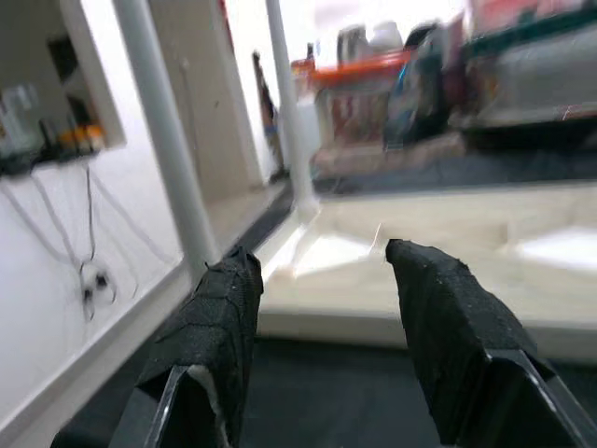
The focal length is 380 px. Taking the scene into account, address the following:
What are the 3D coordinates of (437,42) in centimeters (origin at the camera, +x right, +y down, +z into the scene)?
(41.8, -55.8, 116.8)

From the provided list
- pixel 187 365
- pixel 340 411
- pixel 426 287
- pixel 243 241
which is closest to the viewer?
pixel 187 365

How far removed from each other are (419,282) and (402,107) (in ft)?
3.98

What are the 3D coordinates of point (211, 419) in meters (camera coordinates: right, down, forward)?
(-0.016, 0.033, 0.065)

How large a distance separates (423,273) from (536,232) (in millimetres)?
456

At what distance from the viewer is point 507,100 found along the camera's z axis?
0.86 metres

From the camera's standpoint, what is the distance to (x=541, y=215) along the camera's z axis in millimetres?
478

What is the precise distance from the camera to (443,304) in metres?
0.08

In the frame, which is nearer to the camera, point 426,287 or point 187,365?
point 187,365

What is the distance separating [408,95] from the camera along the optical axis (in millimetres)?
1193

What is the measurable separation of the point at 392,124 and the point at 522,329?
1.23 metres

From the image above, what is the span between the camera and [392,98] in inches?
47.35

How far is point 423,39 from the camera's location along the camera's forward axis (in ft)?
3.87

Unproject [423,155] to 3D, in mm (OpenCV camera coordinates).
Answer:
(388, -216, 1213)

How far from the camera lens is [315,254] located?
0.54 m

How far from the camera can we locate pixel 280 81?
1.785ft

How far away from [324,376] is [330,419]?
44mm

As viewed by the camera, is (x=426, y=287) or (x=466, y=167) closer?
(x=426, y=287)

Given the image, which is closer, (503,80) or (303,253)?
(303,253)

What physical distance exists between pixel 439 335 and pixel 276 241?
0.48 meters

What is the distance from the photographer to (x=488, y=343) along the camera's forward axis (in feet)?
0.21

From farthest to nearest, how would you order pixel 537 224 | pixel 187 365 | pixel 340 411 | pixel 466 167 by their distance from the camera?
pixel 466 167
pixel 537 224
pixel 340 411
pixel 187 365

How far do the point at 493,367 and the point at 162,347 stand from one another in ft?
0.18
